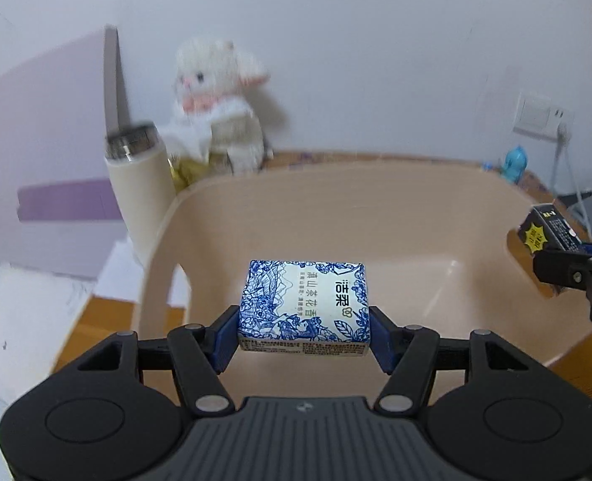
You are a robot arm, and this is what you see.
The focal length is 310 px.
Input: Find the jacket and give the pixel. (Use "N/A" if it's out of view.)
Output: N/A
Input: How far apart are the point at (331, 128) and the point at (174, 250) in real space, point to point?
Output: 43.5 cm
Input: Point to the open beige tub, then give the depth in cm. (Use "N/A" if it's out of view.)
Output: (388, 170), 24.8 cm
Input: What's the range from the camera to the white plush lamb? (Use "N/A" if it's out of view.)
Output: 42.0 cm
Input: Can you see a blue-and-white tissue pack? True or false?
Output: True
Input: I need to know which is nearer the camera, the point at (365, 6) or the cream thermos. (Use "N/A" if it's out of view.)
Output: The cream thermos
